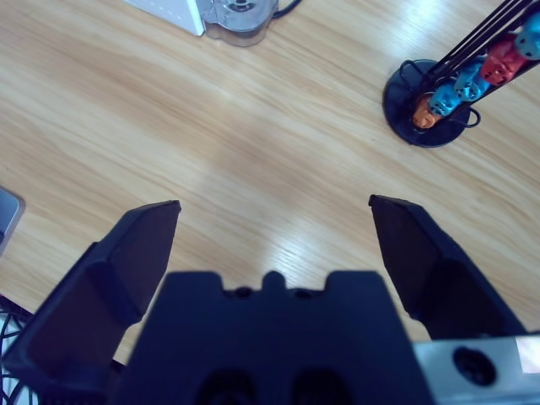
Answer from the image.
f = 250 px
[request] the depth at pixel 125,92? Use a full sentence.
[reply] Pixel 125,92 has a depth from the camera of 29.4 cm.
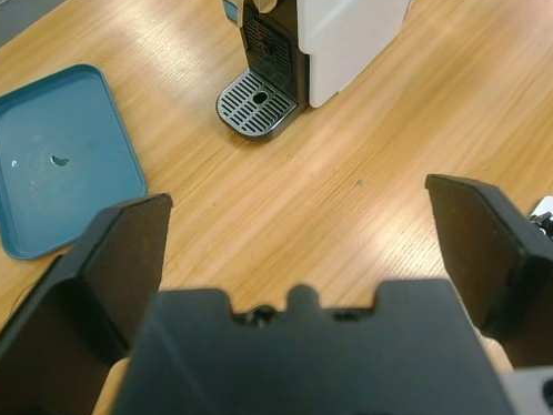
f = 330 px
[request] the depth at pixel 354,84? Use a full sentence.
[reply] Pixel 354,84 has a depth from the camera of 43.6 cm.
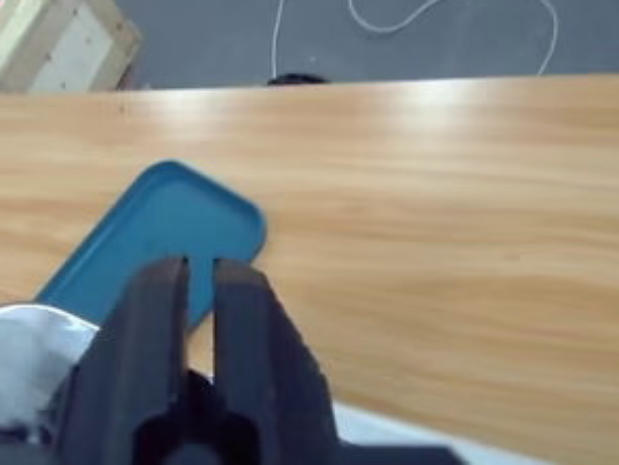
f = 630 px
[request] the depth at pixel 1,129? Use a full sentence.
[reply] Pixel 1,129 has a depth from the camera of 73.2 cm.
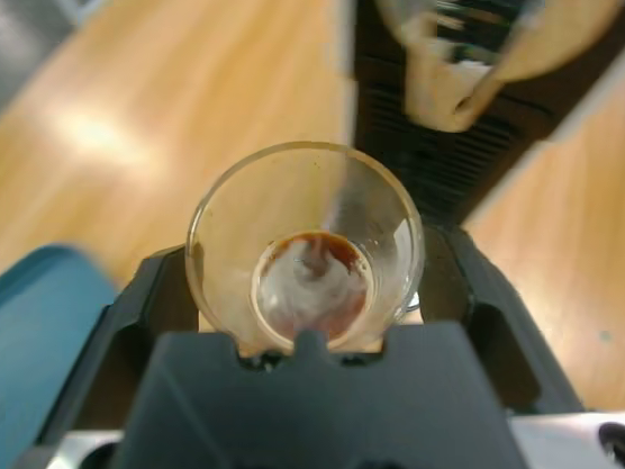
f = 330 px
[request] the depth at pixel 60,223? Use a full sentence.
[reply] Pixel 60,223 has a depth from the camera of 26.1 cm.
